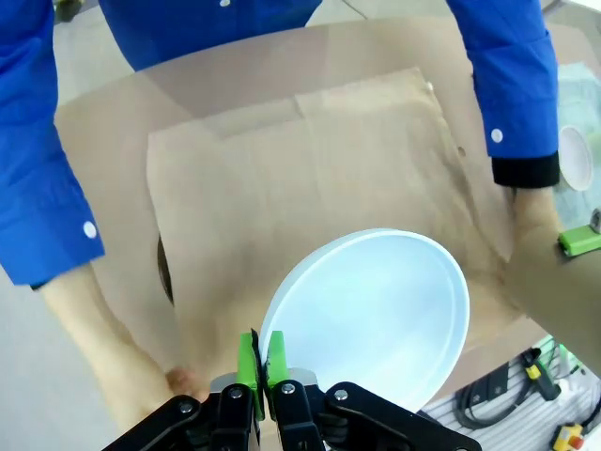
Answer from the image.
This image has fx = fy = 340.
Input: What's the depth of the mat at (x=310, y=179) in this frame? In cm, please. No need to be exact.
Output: Maybe 43 centimetres.
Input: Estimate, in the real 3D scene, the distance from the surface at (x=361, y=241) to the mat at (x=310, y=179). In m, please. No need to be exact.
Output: Around 0.31 metres, point to point.
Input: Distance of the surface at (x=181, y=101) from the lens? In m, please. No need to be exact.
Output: 0.42 metres, roughly.
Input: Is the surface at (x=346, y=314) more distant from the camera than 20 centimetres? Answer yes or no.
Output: No
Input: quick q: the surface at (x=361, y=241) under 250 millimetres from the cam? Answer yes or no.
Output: Yes
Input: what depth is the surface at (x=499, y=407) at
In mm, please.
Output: Depth: 619 millimetres.
